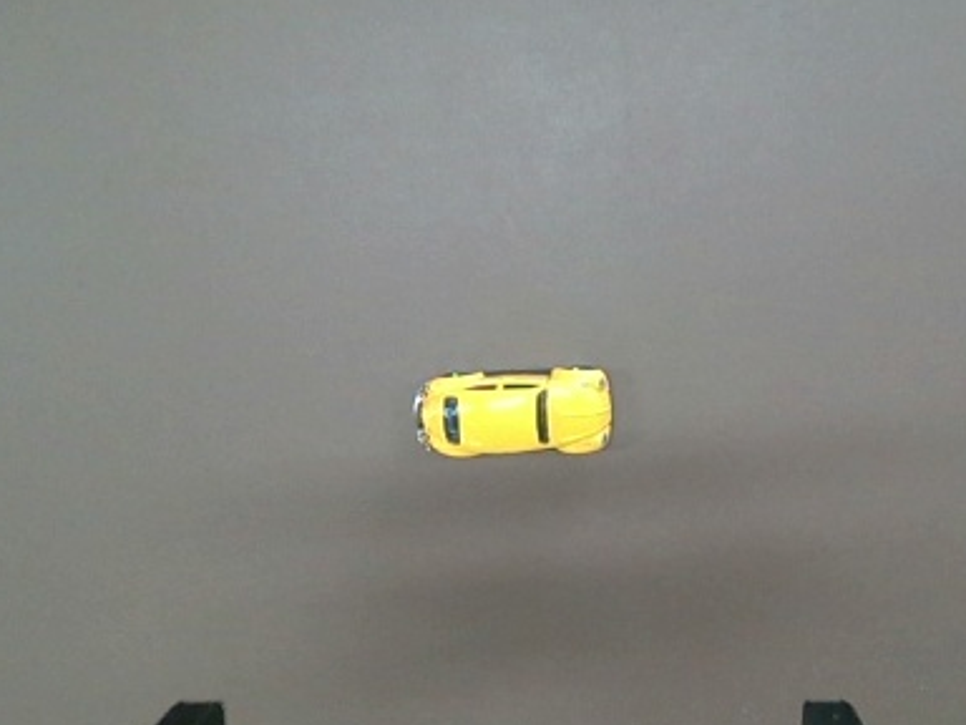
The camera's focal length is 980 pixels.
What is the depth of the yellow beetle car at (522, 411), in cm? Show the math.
Real span ≈ 10.8 cm
Edges: (416, 414), (612, 410)
Apparent span = √((612 − 416)² + (414 − 410)²) = 196 px
Distance from the camera = focal length × real span / apparent span = 980 × 10.8 / 196 = 54.0 cm
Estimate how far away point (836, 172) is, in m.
0.541
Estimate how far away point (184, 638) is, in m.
0.573
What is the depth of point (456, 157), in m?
0.542
